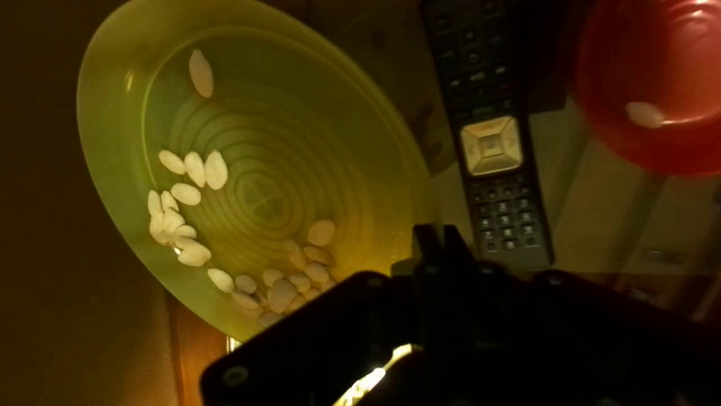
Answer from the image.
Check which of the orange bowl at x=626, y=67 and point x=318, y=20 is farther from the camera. point x=318, y=20
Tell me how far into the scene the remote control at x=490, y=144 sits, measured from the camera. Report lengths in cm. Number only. 25.7
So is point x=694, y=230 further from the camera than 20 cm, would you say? yes
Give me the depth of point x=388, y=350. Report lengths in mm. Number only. 124
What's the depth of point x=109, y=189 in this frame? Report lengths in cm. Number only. 22.1
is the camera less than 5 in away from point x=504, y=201 no
